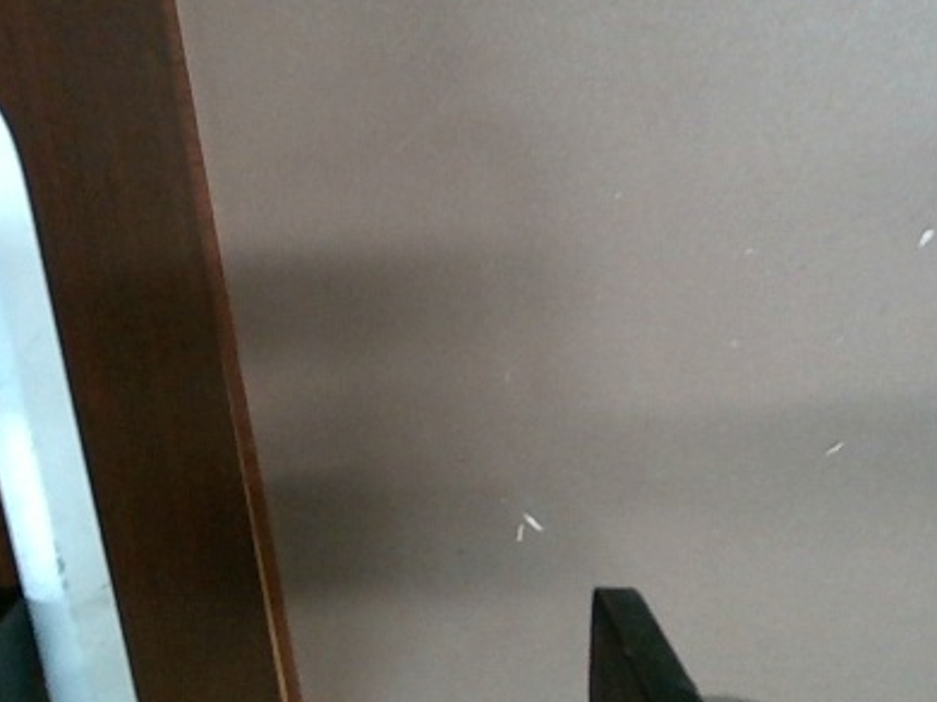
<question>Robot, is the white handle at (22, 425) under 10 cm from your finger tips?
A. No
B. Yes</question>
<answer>B</answer>
